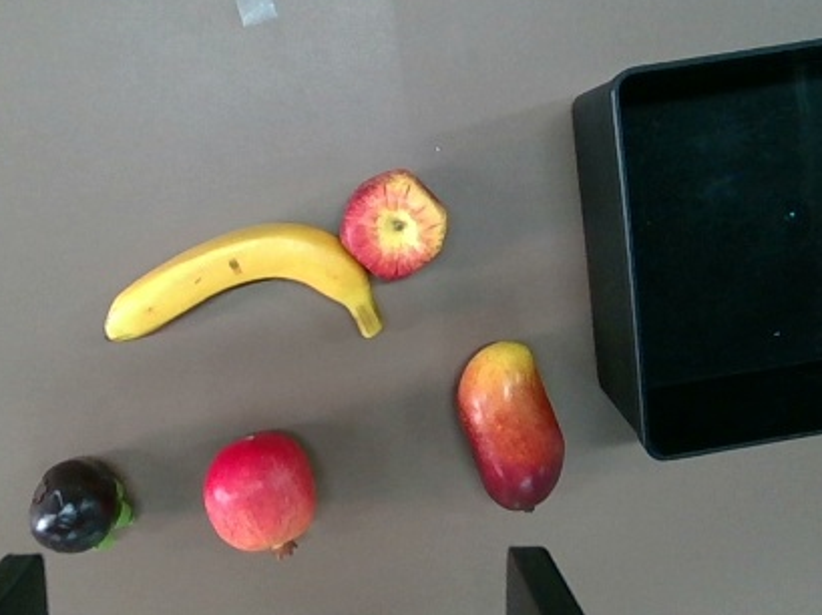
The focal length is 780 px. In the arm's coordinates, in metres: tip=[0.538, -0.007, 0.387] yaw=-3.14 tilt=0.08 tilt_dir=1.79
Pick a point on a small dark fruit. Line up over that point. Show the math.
Small dark fruit: pixel (77, 505)
Where the gripper would land: (306, 273)
Gap right in the picture: about -0.158 m
Gap up in the picture: about -0.153 m
Picture right, in the arm's axes = (cos(yaw), sin(yaw)) = (cos(-3.14), sin(-3.14)) = (-1.000, -0.002)
Picture up, in the arm's axes = (-sin(yaw), cos(yaw)) = (0.002, -1.000)
Move = gap right * picture right + gap up * picture up = -0.158 * (-1.000, -0.002) + (-0.153) * (0.002, -1.000) = (0.158, 0.153) m
Target = tip + move = (0.538, -0.007) + (0.158, 0.153) = (0.696, 0.146) m
Length of the move = sqrt(0.158^2 + 0.153^2) = 0.220 m
Lined up before moving (within 0.02 m)? 0.220 >= 0.02, so no
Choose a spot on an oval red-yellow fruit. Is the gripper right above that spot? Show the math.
Oval red-yellow fruit: pixel (509, 423)
Where the gripper would land: (306, 273)
Gap right in the picture: about 0.136 m
Gap up in the picture: about -0.103 m
Picture right, in the arm's axes = (cos(yaw), sin(yaw)) = (cos(-3.14), sin(-3.14)) = (-1.000, -0.002)
Picture up, in the arm's axes = (-sin(yaw), cos(yaw)) = (0.002, -1.000)
Move = gap right * picture right + gap up * picture up = 0.136 * (-1.000, -0.002) + (-0.103) * (0.002, -1.000) = (-0.136, 0.103) m
Target = tip + move = (0.538, -0.007) + (-0.136, 0.103) = (0.402, 0.096) m
Length of the move = sqrt((-0.136)^2 + 0.103^2) = 0.171 m
Lined up (within 0.02 m)? 0.171 >= 0.02, so no
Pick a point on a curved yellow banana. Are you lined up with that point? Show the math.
Curved yellow banana: pixel (244, 274)
Where the gripper would land: (306, 273)
Gap right in the picture: about -0.041 m
Gap up in the picture: about 0.001 m
Picture right, in the arm's axes = (cos(yaw), sin(yaw)) = (cos(-3.14), sin(-3.14)) = (-1.000, -0.002)
Picture up, in the arm's axes = (-sin(yaw), cos(yaw)) = (0.002, -1.000)
Move = gap right * picture right + gap up * picture up = -0.041 * (-1.000, -0.002) + 0.001 * (0.002, -1.000) = (0.041, -0.001) m
Target = tip + move = (0.538, -0.007) + (0.041, -0.001) = (0.579, -0.008) m
Length of the move = sqrt(0.041^2 + (-0.001)^2) = 0.041 m
Lined up (within 0.02 m)? 0.041 >= 0.02, so no
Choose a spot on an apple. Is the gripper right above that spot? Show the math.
Apple: pixel (394, 222)
Where the gripper would land: (306, 273)
Gap right in the picture: about 0.057 m
Gap up in the picture: about 0.037 m
Picture right, in the arm's axes = (cos(yaw), sin(yaw)) = (cos(-3.14), sin(-3.14)) = (-1.000, -0.002)
Picture up, in the arm's axes = (-sin(yaw), cos(yaw)) = (0.002, -1.000)
Move = gap right * picture right + gap up * picture up = 0.057 * (-1.000, -0.002) + 0.037 * (0.002, -1.000) = (-0.057, -0.037) m
Target = tip + move = (0.538, -0.007) + (-0.057, -0.037) = (0.481, -0.044) m
Length of the move = sqrt((-0.057)^2 + (-0.037)^2) = 0.068 m
Lined up (within 0.02 m)? 0.068 >= 0.02, so no
